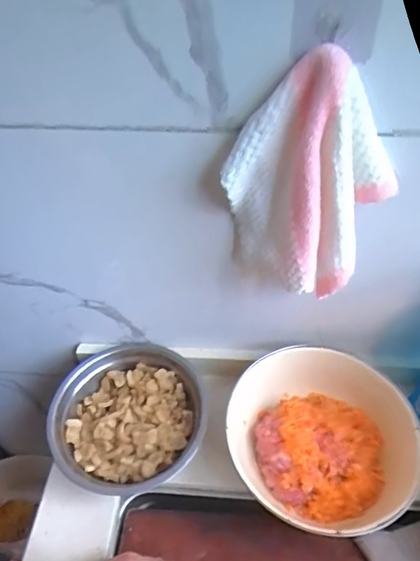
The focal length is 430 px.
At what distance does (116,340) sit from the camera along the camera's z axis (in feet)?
1.866

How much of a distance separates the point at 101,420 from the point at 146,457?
7.0 centimetres

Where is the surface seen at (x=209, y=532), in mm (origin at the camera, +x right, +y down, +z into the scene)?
(0, 281, 475)

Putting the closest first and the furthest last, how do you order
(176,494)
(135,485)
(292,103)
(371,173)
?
(292,103) → (371,173) → (135,485) → (176,494)

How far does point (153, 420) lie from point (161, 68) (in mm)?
378

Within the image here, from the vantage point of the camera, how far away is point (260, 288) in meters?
0.499

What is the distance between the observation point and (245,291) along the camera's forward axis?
50.6 centimetres

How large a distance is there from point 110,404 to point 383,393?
12.84 inches

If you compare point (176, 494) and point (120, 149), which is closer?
point (120, 149)

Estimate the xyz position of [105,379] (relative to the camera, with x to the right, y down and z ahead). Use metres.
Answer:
(-0.136, 0.129, 0.552)

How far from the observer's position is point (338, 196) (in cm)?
33.2

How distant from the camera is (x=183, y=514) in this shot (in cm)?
48.8

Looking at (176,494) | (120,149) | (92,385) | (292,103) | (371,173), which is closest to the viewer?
(292,103)

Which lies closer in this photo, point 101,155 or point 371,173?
point 371,173

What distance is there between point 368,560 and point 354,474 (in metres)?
0.086

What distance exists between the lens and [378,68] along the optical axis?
0.309 metres

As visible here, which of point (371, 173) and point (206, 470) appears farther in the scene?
point (206, 470)

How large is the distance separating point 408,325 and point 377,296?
83mm

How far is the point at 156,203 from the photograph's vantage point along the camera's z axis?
485 mm

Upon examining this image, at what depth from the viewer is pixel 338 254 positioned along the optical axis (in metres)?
0.362

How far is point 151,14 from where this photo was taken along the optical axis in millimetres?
285

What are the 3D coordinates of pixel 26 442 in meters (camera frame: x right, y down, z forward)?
(-0.362, 0.319, 0.838)

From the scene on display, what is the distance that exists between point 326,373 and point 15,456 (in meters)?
0.692
